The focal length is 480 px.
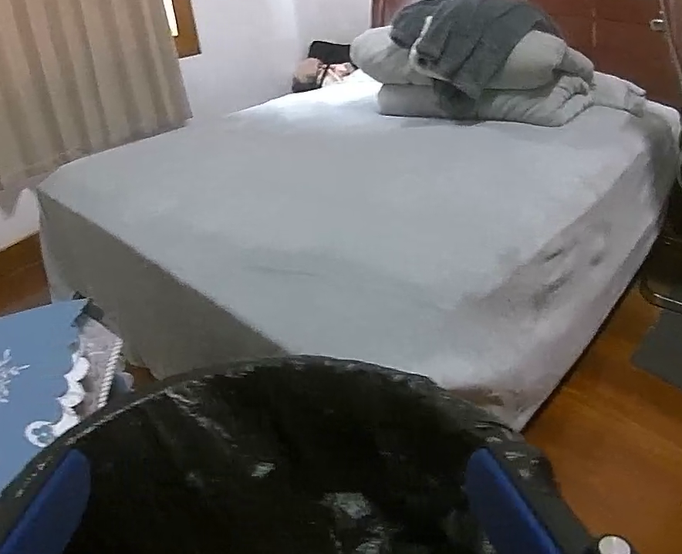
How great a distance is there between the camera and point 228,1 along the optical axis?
2.370m

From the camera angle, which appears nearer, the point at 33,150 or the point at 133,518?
the point at 133,518

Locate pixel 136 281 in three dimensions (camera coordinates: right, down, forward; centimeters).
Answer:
(-40.3, 0.3, 87.5)

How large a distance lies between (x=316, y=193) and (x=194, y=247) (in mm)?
243

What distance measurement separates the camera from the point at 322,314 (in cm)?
52.3

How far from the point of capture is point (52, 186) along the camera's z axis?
4.635 ft

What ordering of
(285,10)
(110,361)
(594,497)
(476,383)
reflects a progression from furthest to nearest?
(285,10), (594,497), (476,383), (110,361)

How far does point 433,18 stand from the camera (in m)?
1.228

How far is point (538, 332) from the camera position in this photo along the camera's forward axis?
67.8 centimetres

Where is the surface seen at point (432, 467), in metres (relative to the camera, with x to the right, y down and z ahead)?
(0.061, 0.120, 0.281)

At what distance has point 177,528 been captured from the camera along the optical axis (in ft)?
0.995

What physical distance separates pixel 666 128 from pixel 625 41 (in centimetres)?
55.0

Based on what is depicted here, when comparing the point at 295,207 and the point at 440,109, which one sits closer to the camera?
the point at 295,207

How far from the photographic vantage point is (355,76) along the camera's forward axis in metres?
2.389

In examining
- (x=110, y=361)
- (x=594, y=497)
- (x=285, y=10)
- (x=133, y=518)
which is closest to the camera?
(x=133, y=518)

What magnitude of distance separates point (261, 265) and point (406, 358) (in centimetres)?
25.3

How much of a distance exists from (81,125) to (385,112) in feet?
4.654

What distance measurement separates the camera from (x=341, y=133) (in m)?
1.312

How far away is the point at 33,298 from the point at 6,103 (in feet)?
3.026

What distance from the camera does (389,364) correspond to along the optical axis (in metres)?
0.465

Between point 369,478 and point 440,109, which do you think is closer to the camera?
point 369,478

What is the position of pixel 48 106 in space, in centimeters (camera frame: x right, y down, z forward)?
(-131.4, -83.5, 178.8)

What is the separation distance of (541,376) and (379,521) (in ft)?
1.656
